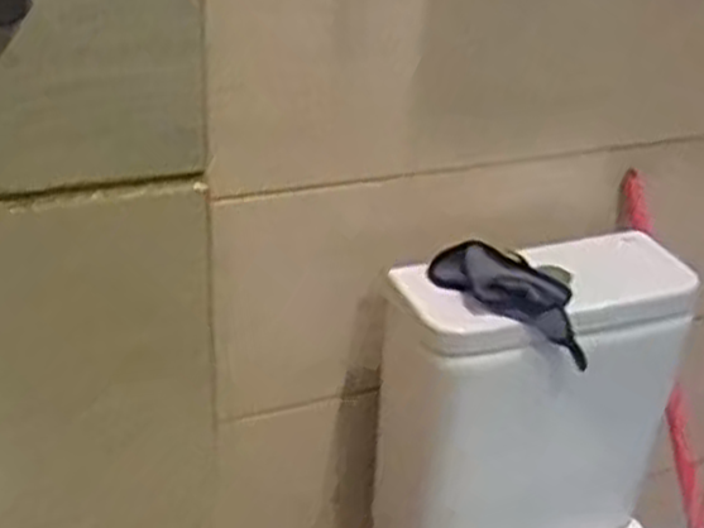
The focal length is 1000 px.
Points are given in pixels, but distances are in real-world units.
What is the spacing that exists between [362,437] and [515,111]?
551mm

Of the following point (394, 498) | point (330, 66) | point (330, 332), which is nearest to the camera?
point (330, 66)

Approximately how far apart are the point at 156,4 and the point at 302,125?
0.80 m

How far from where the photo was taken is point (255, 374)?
131.8cm

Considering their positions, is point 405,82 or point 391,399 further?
point 391,399

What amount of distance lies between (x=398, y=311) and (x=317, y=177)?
201mm

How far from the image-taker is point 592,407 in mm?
1378

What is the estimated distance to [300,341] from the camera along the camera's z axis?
4.242 feet

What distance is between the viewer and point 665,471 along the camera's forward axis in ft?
4.60

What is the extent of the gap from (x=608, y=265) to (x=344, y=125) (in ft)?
1.29

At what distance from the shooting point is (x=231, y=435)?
1.36 metres

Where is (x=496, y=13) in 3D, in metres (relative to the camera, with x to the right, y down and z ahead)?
(0.193, -0.336, 1.335)

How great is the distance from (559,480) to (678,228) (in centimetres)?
44.2

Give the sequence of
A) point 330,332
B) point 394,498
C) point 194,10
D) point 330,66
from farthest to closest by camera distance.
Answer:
point 394,498
point 330,332
point 330,66
point 194,10

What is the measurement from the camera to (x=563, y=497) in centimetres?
142.3

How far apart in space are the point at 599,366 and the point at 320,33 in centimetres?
60.2

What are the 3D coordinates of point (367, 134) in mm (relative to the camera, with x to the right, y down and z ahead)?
(18, -154, 1190)

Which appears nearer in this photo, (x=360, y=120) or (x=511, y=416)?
(x=360, y=120)

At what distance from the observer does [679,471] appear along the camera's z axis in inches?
54.60

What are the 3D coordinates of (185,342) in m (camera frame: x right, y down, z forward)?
(-0.075, 0.036, 0.458)

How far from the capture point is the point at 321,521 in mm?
1436

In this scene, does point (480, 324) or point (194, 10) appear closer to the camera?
point (194, 10)

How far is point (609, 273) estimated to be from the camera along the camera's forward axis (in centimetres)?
127.6
